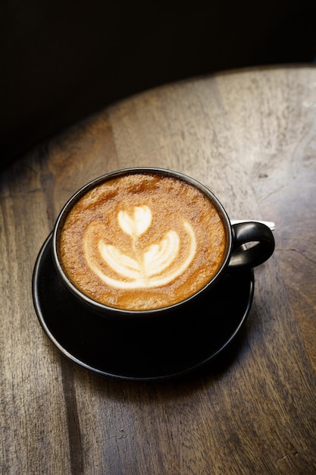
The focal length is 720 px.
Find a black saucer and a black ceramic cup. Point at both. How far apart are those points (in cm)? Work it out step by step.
Black saucer: pixel (134, 342), depth ≈ 43.3 cm
Black ceramic cup: pixel (226, 263), depth ≈ 42.1 cm
Difference across the image ≈ 7.3 cm
Depth difference = 43.3 - 42.1 = 1.2 cm
Total distance = √(difference across the image² + depth difference²) = √(7.3² + 1.2²) = 7.4 cm
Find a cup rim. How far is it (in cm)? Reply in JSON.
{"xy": [148, 311], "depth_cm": 39.9}
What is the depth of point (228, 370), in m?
0.44
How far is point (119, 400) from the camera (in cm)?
42.7
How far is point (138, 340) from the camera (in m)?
0.43
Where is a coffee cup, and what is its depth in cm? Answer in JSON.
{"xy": [149, 243], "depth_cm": 43.9}
